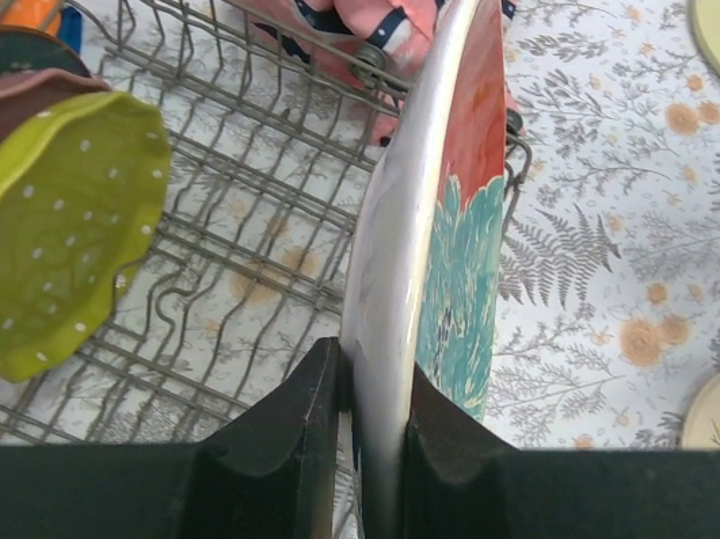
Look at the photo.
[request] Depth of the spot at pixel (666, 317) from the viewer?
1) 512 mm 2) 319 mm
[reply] 1)
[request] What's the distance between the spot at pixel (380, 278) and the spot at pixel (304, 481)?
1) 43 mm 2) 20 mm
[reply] 1)
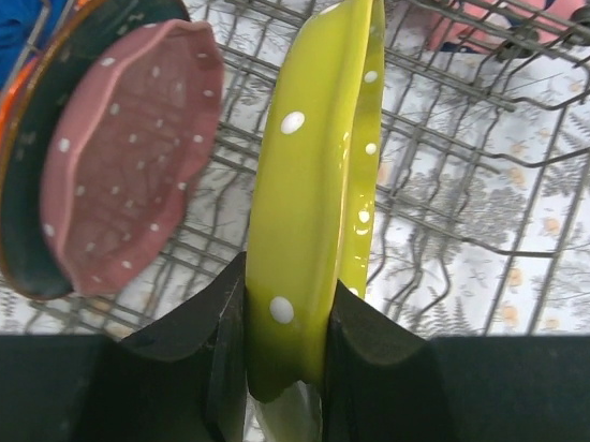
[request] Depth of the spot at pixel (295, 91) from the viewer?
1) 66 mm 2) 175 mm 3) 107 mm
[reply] 3)
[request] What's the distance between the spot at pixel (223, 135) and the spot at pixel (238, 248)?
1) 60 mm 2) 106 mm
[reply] 2)
